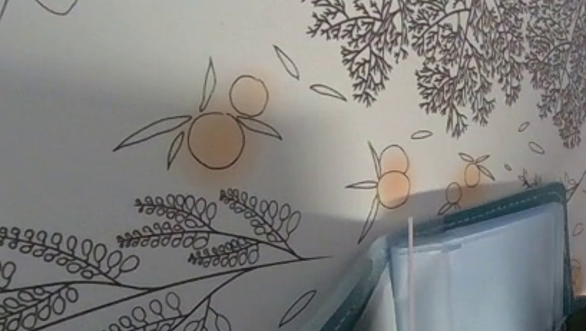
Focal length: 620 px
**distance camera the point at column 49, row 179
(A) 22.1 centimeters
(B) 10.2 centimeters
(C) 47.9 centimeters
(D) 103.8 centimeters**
(B)

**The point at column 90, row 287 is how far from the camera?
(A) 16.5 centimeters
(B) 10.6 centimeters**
(B)

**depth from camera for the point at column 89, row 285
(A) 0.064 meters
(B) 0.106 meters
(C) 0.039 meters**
(B)

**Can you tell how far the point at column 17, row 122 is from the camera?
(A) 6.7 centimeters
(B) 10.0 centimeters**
(B)

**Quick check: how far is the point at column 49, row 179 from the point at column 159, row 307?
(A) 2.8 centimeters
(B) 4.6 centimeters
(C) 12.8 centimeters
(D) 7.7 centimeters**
(A)

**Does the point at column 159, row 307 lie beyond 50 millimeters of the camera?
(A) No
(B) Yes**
(B)

